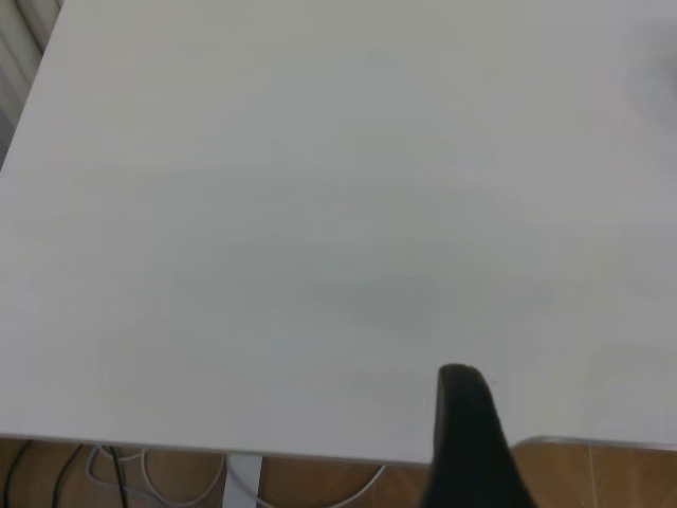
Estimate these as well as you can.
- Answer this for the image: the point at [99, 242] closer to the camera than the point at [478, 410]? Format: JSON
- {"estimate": false}
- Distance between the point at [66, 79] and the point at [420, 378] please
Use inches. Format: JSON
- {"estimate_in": 16.4}
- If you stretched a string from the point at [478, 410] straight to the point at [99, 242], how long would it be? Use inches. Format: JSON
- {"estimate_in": 18.7}
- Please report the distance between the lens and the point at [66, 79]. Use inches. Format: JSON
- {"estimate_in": 23.5}
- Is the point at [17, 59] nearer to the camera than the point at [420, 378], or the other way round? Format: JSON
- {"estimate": "point at [420, 378]"}
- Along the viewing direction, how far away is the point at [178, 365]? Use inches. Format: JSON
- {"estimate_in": 18.8}
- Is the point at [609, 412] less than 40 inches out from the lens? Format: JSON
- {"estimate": true}
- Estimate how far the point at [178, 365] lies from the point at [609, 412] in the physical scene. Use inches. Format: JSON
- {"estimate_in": 12.2}
